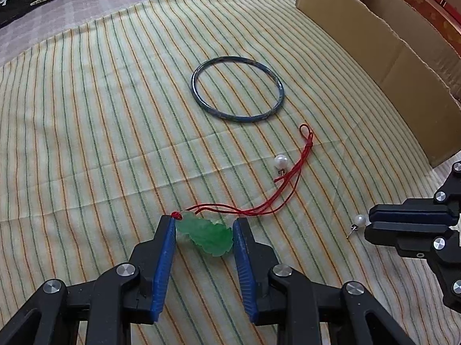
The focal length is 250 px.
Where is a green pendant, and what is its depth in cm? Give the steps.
Location: (213, 238)
Edge pixels: (198, 246), (210, 221)
Apparent size = √((210 − 198)² + (246 − 221)²) = 28 px
Real size ≈ 1.4 cm
Depth = focal length × real size / apparent size = 250 × 1.4 / 28 = 12.5 cm
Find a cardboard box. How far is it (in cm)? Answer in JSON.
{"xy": [365, 13], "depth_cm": 15.8}
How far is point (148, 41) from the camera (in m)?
0.20
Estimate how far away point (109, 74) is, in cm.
17.8
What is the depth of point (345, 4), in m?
0.17
